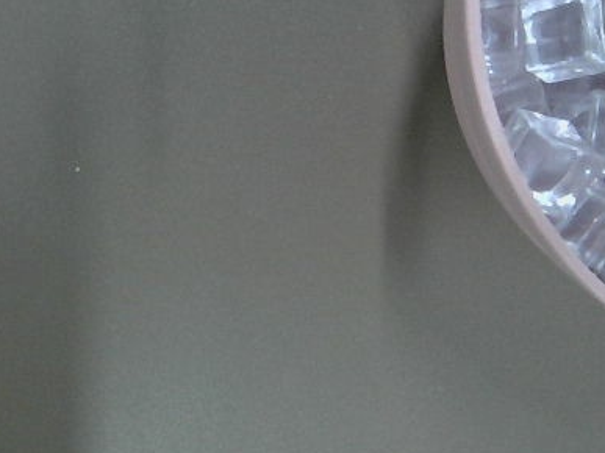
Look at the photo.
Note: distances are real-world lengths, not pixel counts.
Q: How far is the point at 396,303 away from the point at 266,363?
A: Around 5.4 centimetres.
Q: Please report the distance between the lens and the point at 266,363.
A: Approximately 27.6 centimetres.
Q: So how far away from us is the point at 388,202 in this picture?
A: Its depth is about 27.8 centimetres.
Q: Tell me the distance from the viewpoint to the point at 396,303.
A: Maybe 28.1 centimetres.
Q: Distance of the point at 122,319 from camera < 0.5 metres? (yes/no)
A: yes
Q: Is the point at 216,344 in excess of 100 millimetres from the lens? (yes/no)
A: yes
